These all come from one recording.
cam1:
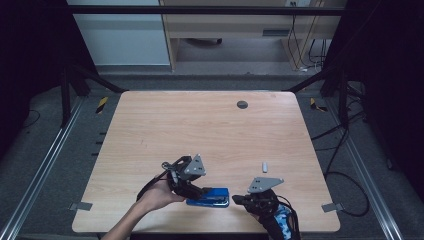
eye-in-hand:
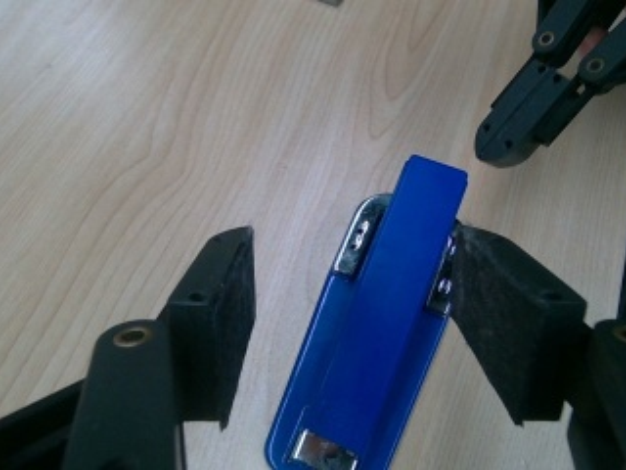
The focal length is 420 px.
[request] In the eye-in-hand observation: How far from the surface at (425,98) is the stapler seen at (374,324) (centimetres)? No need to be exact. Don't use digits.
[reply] fifteen centimetres
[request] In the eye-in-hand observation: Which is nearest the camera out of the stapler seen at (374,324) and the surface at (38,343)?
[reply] the stapler seen at (374,324)
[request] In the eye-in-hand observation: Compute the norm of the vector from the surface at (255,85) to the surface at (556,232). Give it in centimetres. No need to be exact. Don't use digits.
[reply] eighteen centimetres
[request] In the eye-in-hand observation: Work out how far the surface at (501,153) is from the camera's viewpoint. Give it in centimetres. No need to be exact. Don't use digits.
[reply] sixteen centimetres
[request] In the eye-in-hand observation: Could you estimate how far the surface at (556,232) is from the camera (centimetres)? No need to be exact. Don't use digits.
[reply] twenty-one centimetres
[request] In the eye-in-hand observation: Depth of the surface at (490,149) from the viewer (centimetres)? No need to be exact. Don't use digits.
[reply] sixteen centimetres
